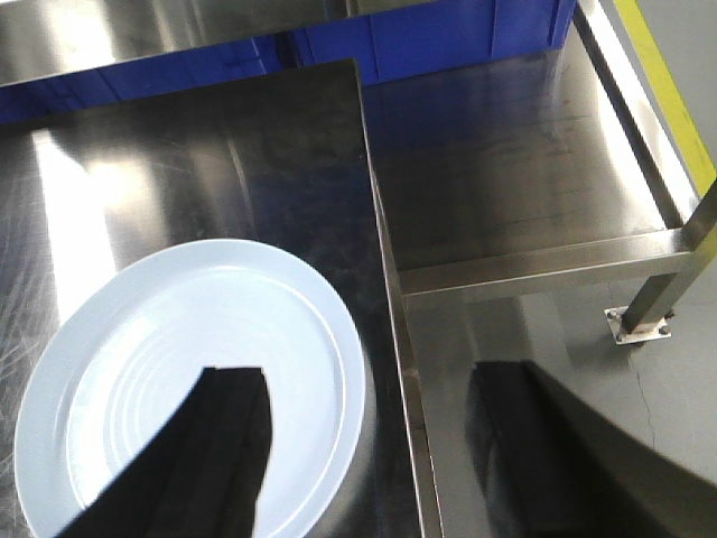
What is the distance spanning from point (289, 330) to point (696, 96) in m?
1.358

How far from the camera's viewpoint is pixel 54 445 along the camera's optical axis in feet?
0.964

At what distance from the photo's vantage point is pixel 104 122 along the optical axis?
1.421 ft

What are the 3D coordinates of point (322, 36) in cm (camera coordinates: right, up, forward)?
(-5.7, 34.5, 89.9)

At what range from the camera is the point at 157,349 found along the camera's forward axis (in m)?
0.321

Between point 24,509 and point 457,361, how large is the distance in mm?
945

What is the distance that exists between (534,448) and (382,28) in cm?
89.6

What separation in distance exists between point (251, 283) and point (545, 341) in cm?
91.8

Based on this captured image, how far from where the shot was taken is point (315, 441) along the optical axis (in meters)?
0.280

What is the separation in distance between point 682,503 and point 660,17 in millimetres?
1720

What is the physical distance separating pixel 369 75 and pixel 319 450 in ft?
2.720

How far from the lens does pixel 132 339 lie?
32.6cm

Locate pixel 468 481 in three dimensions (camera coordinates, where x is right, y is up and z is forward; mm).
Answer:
(200, -416, 1012)

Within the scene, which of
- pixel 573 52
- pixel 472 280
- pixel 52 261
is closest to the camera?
pixel 52 261

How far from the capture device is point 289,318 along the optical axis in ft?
1.035

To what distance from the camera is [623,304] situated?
1.126 meters

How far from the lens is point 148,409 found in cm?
30.5

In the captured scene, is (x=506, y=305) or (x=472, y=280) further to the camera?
(x=506, y=305)

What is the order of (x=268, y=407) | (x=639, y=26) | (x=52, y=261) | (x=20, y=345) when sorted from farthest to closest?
1. (x=639, y=26)
2. (x=52, y=261)
3. (x=20, y=345)
4. (x=268, y=407)

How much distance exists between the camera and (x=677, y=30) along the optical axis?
1438 mm

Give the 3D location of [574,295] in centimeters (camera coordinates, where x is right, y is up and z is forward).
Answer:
(44.7, -9.2, 115.8)

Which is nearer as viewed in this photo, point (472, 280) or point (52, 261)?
point (52, 261)

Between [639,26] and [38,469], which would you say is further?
[639,26]
